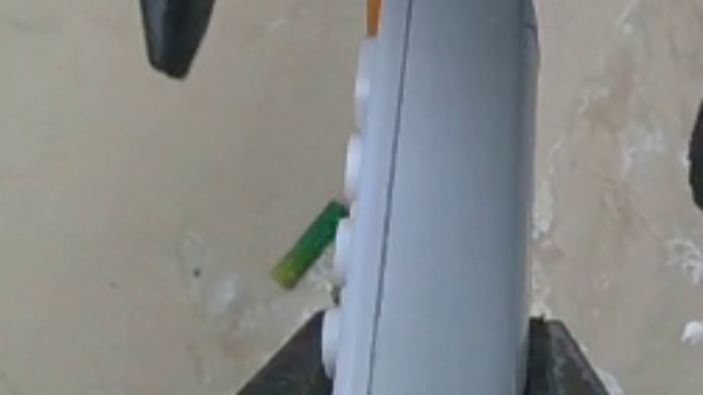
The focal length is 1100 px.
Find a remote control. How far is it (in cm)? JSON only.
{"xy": [441, 32], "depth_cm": 12.6}
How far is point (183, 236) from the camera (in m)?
0.486
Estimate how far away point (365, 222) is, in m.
0.114
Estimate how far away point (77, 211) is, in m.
0.491
